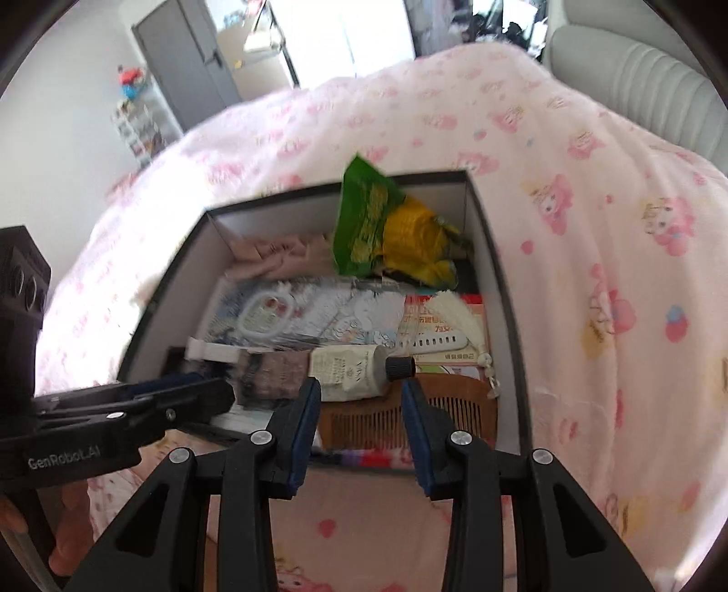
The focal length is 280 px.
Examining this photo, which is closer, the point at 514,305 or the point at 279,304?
the point at 514,305

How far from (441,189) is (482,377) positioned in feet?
0.56

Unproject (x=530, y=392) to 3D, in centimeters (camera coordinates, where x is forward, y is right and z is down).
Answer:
(18.6, 13.5, 6.5)

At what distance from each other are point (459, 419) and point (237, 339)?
0.677 feet

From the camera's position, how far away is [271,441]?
2.95 inches

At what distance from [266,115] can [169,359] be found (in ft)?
2.80

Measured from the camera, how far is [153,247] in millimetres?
450

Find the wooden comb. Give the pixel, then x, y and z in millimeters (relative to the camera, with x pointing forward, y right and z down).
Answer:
(455, 385), at (176, 63, 50)

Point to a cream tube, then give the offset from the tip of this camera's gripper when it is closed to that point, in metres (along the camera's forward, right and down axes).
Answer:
(351,369), offset (0.045, -0.007, 0.001)

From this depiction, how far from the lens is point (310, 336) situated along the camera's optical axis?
23.3cm

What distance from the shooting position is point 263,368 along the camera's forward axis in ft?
0.66

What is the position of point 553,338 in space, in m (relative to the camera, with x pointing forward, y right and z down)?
(0.201, 0.167, 0.024)

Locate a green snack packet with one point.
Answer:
[364, 219]

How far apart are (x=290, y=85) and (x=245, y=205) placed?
1.89 m

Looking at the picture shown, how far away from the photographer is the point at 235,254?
0.31m

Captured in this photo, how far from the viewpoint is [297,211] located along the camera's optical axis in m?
0.28

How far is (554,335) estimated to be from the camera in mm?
201

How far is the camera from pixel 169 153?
858 millimetres

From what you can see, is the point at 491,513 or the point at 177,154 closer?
the point at 491,513

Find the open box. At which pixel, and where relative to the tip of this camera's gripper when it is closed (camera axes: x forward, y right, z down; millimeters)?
[478,219], offset (73, 93, -109)

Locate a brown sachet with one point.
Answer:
[273, 369]

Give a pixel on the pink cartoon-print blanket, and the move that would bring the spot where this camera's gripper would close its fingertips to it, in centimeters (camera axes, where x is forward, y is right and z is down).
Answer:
(592, 228), offset (9.0, 25.2, -12.6)

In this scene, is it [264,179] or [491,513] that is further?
[264,179]
